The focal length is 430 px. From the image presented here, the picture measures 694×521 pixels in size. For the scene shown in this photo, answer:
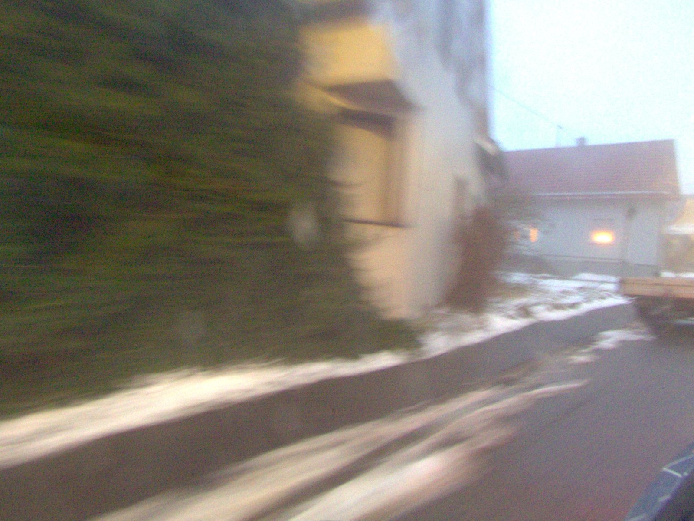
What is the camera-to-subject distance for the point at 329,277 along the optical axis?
5332 millimetres

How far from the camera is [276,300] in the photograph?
4912mm

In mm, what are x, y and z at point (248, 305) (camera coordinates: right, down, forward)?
(-1093, 481, 4740)

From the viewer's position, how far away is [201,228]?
4470 millimetres

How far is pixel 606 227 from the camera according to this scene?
26.0m

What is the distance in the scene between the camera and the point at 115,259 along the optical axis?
3800 millimetres

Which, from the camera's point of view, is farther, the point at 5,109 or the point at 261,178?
the point at 261,178

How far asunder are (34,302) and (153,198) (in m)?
1.38

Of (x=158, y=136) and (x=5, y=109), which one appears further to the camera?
(x=158, y=136)

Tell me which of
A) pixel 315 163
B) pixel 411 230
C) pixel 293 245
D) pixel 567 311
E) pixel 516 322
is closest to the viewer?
pixel 293 245

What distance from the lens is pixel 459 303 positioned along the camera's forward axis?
27.0 ft

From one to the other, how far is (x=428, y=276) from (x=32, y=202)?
5.45m

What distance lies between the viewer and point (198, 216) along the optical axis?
172 inches

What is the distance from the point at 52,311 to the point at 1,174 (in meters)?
1.07

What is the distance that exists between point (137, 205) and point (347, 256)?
2669mm

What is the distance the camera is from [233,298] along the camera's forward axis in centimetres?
455

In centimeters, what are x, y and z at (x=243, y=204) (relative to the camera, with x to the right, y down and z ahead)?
(-112, -58, 462)

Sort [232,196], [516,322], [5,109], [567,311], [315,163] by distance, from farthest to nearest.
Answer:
[567,311]
[516,322]
[315,163]
[232,196]
[5,109]

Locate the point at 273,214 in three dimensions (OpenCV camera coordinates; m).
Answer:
(-0.83, -0.50, 4.83)

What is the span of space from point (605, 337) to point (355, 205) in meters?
5.35

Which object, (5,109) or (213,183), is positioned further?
(213,183)

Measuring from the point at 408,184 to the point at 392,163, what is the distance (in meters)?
0.44

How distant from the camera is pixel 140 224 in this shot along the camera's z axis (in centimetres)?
391
